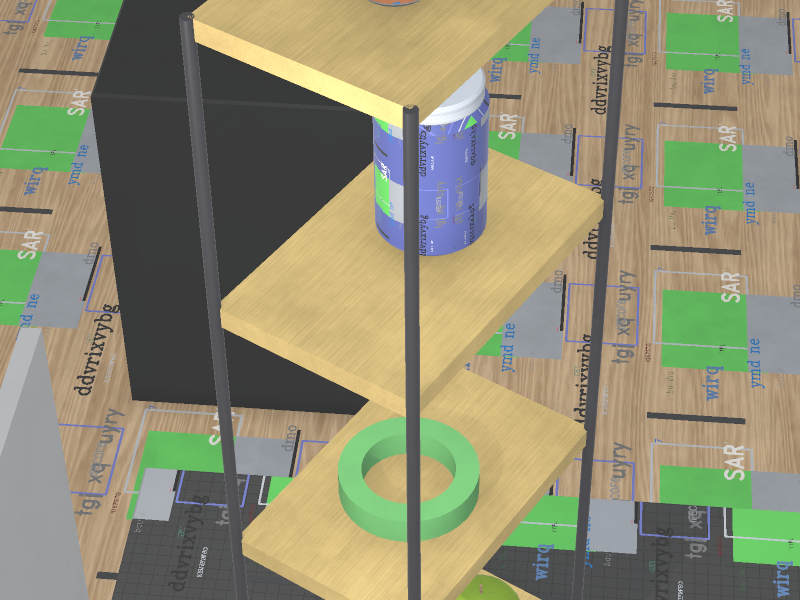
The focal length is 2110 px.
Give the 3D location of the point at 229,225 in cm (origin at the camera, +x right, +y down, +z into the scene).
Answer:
(-24.8, -10.9, 307.5)

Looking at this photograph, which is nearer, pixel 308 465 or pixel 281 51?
pixel 281 51

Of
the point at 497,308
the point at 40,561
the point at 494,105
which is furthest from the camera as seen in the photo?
the point at 494,105

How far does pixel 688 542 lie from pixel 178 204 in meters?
1.259

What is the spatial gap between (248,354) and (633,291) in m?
0.690

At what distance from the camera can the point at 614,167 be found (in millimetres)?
1559

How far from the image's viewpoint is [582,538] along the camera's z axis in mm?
1843

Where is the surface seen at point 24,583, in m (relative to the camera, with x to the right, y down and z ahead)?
(-0.353, 0.266, 1.982)

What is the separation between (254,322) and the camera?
1487mm

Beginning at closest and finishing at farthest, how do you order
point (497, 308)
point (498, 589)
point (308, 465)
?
1. point (497, 308)
2. point (308, 465)
3. point (498, 589)

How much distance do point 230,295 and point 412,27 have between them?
284mm

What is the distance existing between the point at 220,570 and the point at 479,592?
277 millimetres

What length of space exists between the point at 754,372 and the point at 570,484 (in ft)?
1.281

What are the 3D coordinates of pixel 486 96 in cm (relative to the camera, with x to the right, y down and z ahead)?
(6.1, -14.3, 148.1)

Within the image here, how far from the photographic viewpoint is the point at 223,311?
149.6 centimetres

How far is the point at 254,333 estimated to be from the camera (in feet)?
4.887

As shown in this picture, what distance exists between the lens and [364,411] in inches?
69.71

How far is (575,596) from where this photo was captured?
1.899 m

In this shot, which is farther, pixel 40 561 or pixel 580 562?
pixel 40 561

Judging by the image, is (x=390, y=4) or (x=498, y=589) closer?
(x=390, y=4)

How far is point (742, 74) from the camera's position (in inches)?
156.10

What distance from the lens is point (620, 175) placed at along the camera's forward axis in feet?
12.310

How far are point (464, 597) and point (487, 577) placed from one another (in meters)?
0.033
